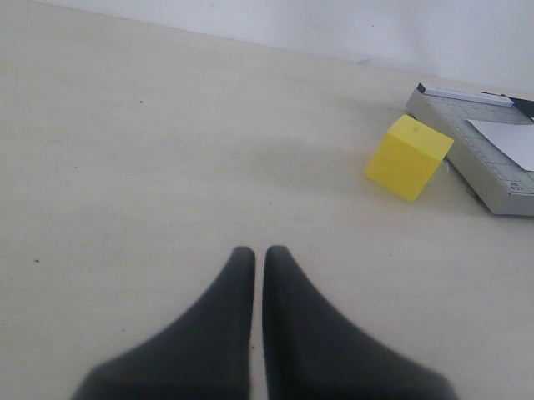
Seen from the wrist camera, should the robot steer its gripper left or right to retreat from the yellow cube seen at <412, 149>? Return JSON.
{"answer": "left"}
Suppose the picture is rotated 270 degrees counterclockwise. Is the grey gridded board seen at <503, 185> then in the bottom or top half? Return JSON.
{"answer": "bottom"}
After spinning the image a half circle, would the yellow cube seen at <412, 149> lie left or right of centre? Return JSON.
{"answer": "left"}
